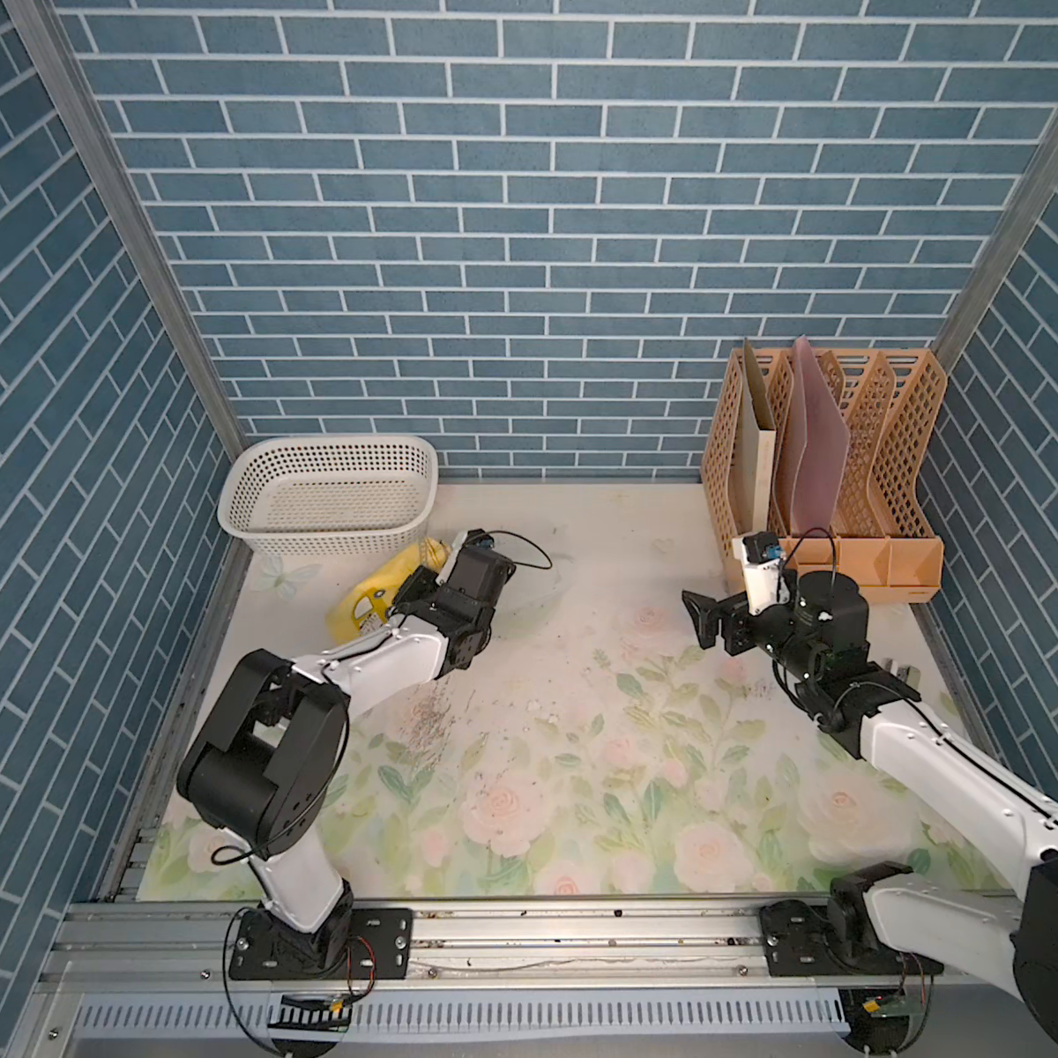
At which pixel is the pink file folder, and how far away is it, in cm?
(814, 436), 93.7 cm
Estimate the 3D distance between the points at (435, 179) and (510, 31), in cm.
18.8
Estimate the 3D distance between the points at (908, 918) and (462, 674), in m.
0.610
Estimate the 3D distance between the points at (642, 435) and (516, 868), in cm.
74.4
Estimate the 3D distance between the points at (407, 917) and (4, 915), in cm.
41.9
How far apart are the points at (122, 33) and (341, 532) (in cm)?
66.0
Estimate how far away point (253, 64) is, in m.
0.756
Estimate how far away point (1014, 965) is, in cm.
45.4
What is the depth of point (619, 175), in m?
0.840
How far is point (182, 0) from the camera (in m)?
0.714
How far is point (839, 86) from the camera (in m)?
0.775
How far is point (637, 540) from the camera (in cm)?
114.7
